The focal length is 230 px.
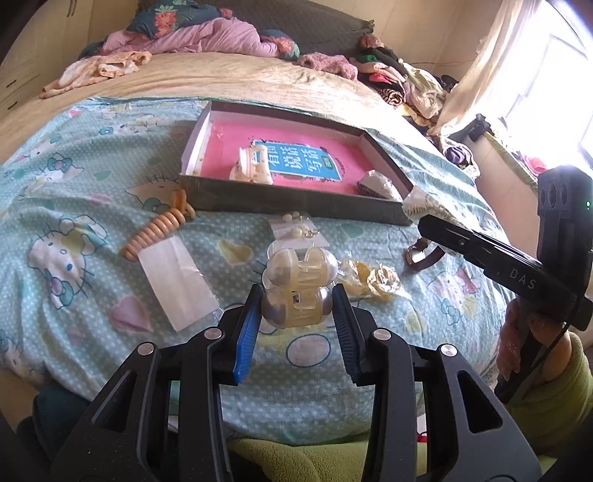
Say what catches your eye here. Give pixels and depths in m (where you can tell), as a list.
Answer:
- flat clear packet [178,284]
- earring card [297,232]: 0.185 m
- shallow dark box [297,202]: 0.222 m
- orange bead bracelet [159,232]
- cream hair clip [252,169]: 0.228 m

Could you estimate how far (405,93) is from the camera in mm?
1405

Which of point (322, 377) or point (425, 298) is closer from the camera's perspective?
point (322, 377)

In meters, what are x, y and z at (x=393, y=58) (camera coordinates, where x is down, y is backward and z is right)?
(-1.582, -1.424, 0.862)

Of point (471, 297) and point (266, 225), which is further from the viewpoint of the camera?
point (471, 297)

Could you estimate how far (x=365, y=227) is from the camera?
0.867ft

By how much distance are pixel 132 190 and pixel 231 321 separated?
0.20 metres

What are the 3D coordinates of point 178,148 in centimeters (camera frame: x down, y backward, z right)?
(-11.6, -25.9, -15.6)

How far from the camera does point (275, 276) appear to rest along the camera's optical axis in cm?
10.1

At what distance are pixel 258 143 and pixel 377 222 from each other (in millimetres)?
206

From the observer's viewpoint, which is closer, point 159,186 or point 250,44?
point 159,186

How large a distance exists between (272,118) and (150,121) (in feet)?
0.71

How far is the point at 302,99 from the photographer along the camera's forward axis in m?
0.58

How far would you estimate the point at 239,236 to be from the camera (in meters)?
0.20

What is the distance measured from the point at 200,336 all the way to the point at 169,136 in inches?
11.53

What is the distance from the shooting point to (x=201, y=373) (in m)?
0.06

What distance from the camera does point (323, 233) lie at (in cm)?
23.8

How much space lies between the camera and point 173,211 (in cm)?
18.0
